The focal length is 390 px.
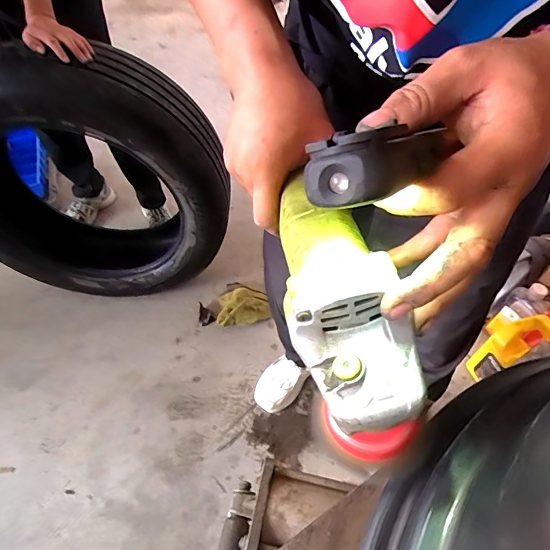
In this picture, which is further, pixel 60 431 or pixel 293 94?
pixel 60 431

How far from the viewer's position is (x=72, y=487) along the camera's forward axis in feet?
3.01

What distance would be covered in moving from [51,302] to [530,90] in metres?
1.42

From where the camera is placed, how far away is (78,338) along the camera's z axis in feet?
3.93

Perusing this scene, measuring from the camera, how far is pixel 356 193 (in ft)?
0.51

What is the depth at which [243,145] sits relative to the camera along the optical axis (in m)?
0.30

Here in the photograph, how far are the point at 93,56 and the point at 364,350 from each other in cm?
87.9

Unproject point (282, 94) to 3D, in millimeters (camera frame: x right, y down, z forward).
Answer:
(5, -130, 283)

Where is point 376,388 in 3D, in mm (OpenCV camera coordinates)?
(54, 61, 208)

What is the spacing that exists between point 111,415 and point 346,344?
1.00 metres

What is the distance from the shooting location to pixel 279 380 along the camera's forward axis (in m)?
1.05

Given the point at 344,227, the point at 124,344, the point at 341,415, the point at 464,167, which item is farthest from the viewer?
the point at 124,344

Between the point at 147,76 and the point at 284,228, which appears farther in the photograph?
the point at 147,76

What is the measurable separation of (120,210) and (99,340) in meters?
0.63

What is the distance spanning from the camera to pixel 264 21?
0.29 m

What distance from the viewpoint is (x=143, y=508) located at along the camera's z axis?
0.90 m

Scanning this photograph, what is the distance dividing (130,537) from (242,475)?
28.3cm

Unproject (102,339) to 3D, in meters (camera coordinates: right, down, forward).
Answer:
(-0.535, 0.202, 1.192)

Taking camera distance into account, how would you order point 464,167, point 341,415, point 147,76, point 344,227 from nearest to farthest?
point 464,167 → point 341,415 → point 344,227 → point 147,76

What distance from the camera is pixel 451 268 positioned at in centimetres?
19.5

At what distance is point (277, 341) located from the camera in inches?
47.15

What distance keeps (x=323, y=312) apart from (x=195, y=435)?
927 mm
